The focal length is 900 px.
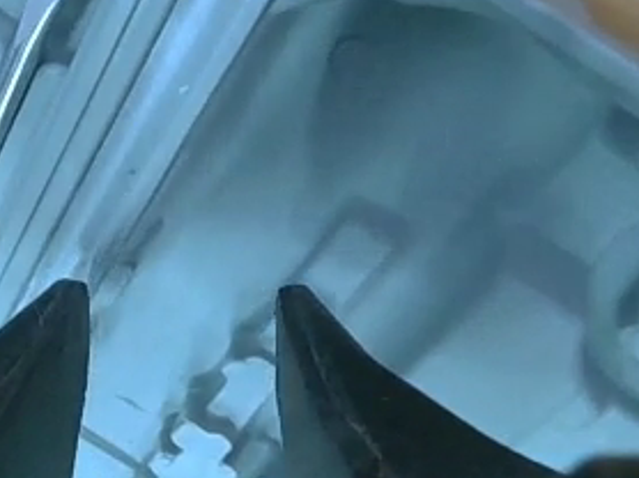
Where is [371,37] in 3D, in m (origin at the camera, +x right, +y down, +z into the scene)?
(0.008, -0.031, 0.139)

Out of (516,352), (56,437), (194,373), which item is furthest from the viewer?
(194,373)

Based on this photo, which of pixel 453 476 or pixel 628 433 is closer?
pixel 453 476

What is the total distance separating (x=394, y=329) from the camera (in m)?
0.163

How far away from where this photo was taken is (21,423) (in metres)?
0.095

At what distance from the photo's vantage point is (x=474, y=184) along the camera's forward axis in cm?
14.7

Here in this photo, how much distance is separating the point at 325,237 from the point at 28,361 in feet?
0.215

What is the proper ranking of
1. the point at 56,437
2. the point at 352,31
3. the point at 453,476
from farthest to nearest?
1. the point at 352,31
2. the point at 56,437
3. the point at 453,476

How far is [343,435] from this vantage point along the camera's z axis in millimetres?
87

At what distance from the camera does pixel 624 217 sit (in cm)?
14.3

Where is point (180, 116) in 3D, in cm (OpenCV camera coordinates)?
(-2.2, -1.9, 13.7)

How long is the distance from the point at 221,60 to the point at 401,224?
0.043 meters

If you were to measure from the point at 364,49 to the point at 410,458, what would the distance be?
7.7 centimetres

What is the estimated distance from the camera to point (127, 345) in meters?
0.183

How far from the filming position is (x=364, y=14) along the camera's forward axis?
0.449ft

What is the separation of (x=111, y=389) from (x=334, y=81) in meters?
0.088

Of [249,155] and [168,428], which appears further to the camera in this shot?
[168,428]

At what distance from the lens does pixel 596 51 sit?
11.9 centimetres

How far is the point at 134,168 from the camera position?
0.475 feet

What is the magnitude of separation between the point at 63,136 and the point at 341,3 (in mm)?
49

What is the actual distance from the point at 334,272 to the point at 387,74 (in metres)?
0.037

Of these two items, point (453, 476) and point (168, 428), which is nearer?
point (453, 476)

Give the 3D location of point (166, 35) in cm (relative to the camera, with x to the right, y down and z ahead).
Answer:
(-2.3, -3.0, 13.0)
